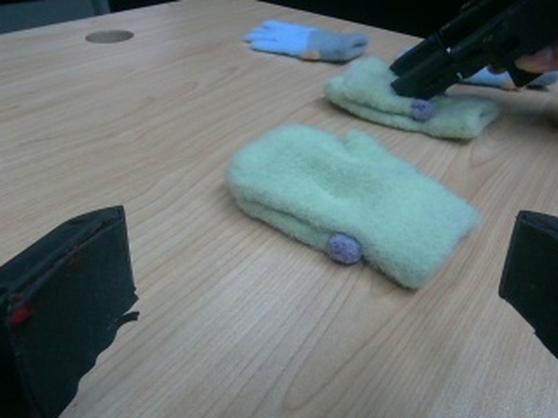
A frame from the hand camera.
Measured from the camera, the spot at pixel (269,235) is 18 cm away.
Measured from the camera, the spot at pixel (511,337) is 14 cm away.
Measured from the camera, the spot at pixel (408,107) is 26 cm away.
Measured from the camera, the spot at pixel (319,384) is 13 cm away.
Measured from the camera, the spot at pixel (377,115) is 27 cm away.
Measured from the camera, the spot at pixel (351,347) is 14 cm away.
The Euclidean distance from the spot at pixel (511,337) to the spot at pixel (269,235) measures 11 cm.
